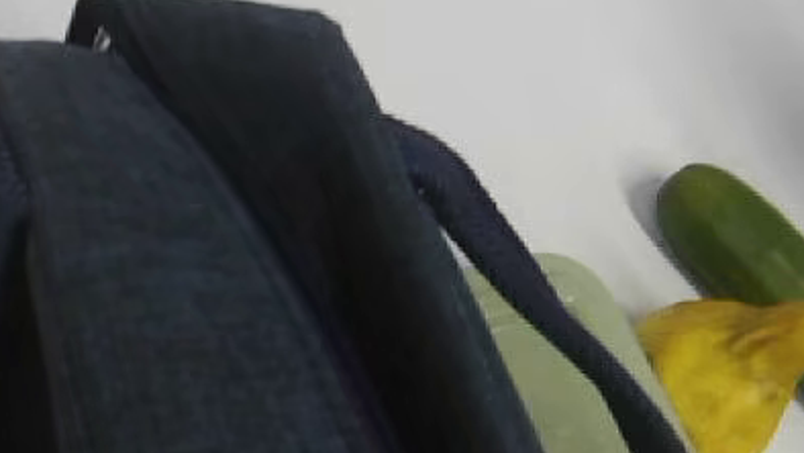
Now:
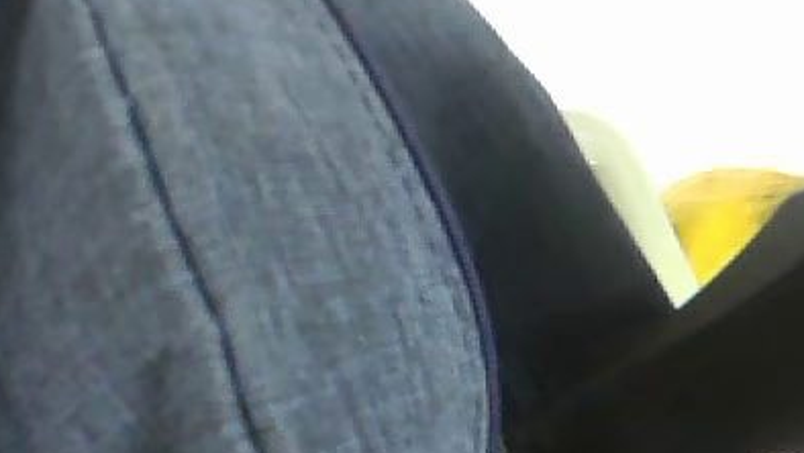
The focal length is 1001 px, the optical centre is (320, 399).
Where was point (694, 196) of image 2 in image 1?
[660, 328]
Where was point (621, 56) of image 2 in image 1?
[592, 203]
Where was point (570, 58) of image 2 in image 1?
[545, 205]
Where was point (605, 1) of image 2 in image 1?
[576, 155]
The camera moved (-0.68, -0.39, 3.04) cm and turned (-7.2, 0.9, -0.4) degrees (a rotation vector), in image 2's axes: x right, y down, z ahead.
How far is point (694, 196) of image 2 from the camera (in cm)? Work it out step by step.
In image 1: (660, 328)
Lens distortion: small
Without the rotation = (660, 328) rotated by (7.2, -0.9, 0.4) degrees = (649, 203)
Shift in x = 649 - 694 = -45 px
Pixels from centre = 649 - 320 = 329 px
Depth = (focal length * move right - pixels from centre * move ahead) / shift = (1001 * (-0.68) - 329 * 3.04) / (-45) = (-680.68 - 1000.16) / (-45) = -1680.84 / (-45) = 37.4 cm
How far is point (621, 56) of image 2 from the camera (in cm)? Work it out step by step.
In image 1: (592, 203)
Lens distortion: small
Without the rotation = (592, 203) rotated by (7.2, -0.9, 0.4) degrees = (586, 71)
Shift in x = 586 - 621 = -35 px
Pixels from centre = 586 - 320 = 266 px
Depth = (focal length * move right - pixels from centre * move ahead) / shift = (1001 * (-0.68) - 266 * 3.04) / (-35) = (-680.68 - 808.64) / (-35) = -1489.32 / (-35) = 42.6 cm
